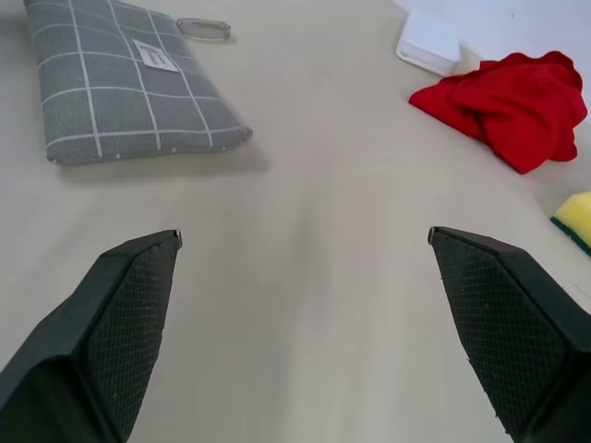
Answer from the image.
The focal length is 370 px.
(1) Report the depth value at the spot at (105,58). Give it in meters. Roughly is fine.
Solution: 0.25 meters or so.
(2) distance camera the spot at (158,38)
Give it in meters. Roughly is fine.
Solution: Depth: 0.31 meters.
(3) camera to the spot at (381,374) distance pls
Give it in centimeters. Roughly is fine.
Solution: Looks like 19 centimeters.
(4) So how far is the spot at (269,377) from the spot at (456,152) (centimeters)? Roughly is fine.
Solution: That's roughly 35 centimeters.
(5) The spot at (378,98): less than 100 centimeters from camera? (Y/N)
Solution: Y
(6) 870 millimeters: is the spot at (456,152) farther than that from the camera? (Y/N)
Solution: N
